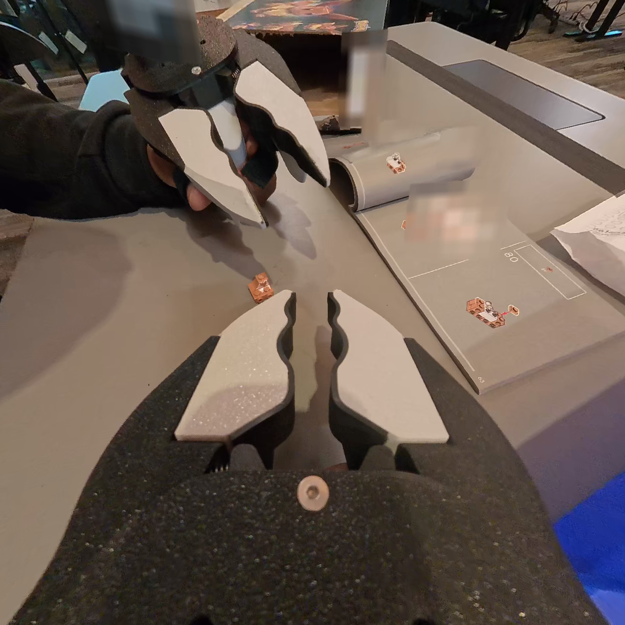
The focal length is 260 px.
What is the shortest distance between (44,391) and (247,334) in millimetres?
183

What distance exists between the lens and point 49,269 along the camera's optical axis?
0.238m

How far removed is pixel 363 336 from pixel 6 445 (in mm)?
226

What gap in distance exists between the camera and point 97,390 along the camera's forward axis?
0.576ft

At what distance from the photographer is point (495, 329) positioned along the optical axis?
0.602 ft

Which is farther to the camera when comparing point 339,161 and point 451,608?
point 339,161

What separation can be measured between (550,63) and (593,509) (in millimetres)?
4213

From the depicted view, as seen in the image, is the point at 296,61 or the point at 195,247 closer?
the point at 195,247

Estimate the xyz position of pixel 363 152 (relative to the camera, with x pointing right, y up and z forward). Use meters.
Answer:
(0.048, 0.151, 0.247)

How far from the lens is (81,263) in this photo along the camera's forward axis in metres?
0.241

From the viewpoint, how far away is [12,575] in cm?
12.7

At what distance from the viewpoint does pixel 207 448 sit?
0.061 metres

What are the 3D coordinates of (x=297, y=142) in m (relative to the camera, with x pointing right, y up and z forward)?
(-0.009, 0.098, 0.151)

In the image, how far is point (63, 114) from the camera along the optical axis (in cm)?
23.7

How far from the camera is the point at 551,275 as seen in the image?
0.207m

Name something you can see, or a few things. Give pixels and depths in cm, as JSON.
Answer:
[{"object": "grey table", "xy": [135, 304], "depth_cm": 21.3}, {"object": "open instruction booklet", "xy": [473, 287], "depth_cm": 20.4}, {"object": "small brown brick assembly", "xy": [260, 287], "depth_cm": 20.7}, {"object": "cardboard box", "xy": [304, 20], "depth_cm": 37.0}]

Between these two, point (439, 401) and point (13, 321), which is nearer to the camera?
point (439, 401)

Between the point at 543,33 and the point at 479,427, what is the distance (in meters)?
5.280
